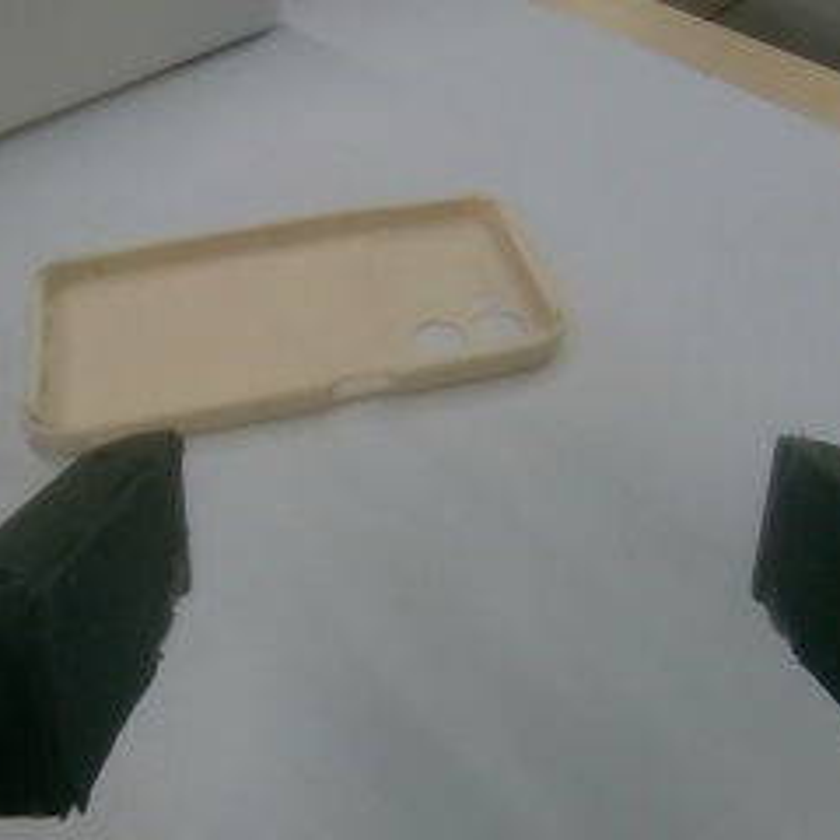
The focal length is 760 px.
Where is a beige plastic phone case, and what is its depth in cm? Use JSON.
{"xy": [218, 330], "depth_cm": 25.4}
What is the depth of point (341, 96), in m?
0.346
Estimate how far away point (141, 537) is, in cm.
8.3
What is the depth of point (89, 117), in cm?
33.3
